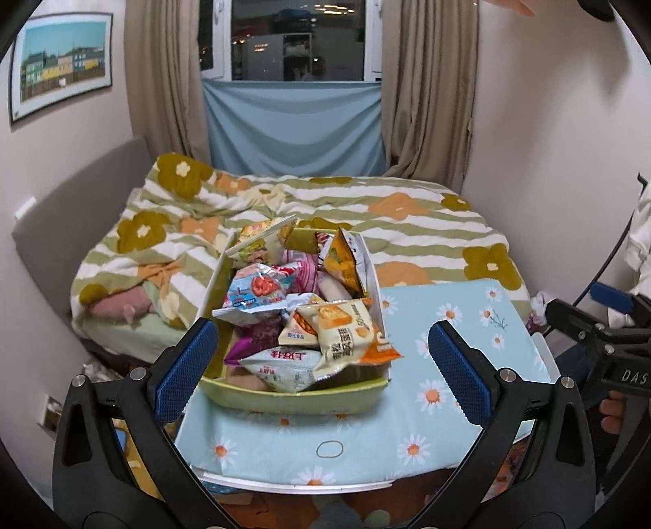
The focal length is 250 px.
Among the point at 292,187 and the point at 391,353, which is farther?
the point at 292,187

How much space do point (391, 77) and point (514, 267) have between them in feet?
3.875

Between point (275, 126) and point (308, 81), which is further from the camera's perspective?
point (275, 126)

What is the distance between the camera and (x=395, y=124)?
1299mm

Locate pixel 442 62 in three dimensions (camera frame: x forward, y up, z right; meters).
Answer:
(1.054, 1.117, 0.703)

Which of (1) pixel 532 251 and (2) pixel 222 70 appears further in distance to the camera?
(2) pixel 222 70

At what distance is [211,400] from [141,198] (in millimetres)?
1141

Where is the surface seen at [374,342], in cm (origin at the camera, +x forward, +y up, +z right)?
(26.2, -10.3, 5.5)

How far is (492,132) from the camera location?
1.082 metres

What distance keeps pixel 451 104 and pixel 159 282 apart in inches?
68.82

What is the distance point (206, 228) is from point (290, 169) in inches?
33.13

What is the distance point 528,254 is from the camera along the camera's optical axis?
914 millimetres

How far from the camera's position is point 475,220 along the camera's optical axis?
1.077 m

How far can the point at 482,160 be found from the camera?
48.58 inches

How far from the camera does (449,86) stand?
3.751ft

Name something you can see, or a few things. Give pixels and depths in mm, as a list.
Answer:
- green cardboard box (293,397): 242 mm
- daisy-cloth table (407,380): 361 mm

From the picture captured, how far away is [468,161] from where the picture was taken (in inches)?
54.28

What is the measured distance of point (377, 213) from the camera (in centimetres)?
111.6
